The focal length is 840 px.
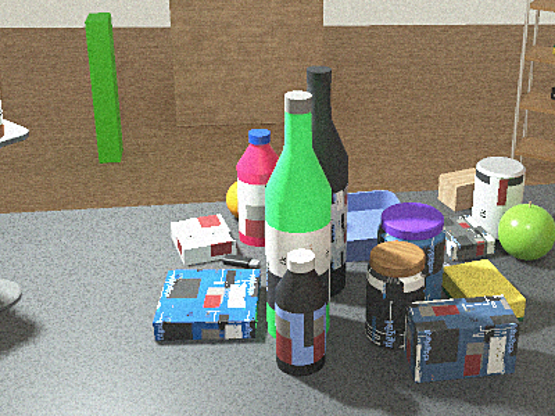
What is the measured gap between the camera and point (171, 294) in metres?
1.086

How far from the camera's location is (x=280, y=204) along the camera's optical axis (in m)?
0.950

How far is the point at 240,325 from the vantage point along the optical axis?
1032 millimetres

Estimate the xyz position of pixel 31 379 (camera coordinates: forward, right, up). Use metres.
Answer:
(0.991, -0.265, -0.186)

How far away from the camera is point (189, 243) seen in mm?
1202

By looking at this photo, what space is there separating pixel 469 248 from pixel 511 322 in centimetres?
26.7

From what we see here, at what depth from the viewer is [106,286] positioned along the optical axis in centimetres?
115.9

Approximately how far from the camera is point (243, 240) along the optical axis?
125.2cm

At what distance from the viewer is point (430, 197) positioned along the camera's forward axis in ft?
4.518

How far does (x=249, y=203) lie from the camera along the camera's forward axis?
47.86 inches

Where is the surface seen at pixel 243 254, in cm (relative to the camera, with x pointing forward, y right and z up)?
(122.4, -4.6, -6.5)

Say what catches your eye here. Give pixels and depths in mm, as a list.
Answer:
- box [208,305]: 1061 mm
- block [457,189]: 1312 mm
